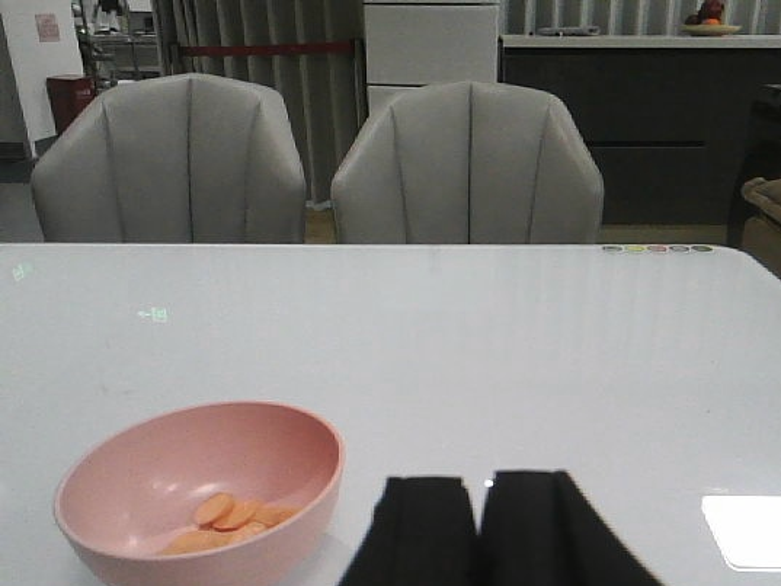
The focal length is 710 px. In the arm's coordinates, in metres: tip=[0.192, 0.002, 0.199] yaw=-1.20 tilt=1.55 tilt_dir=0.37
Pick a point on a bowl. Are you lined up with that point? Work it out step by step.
Bowl: at (131, 495)
Spot straight below the gripper: (479, 529)
Offset right in the picture ≈ -0.188 m
Offset up in the picture ≈ 0.226 m
Picture right, in the arm's axes = (cos(yaw), sin(yaw)) = (cos(-1.20), sin(-1.20)) = (0.362, -0.932)
Picture up, in the arm's axes = (-sin(yaw), cos(yaw)) = (0.932, 0.362)
Move = offset right × picture right + offset up × picture up = -0.188 × (0.362, -0.932) + 0.226 × (0.932, 0.362) = (0.143, 0.257) m
Goal = tip + move = (0.192, 0.002) + (0.143, 0.257) = (0.335, 0.259) m
Length of the move = √(0.143² + 0.257²) = 0.294 m
Lined up (within 0.02 m)? 0.294 ≥ 0.02, so no
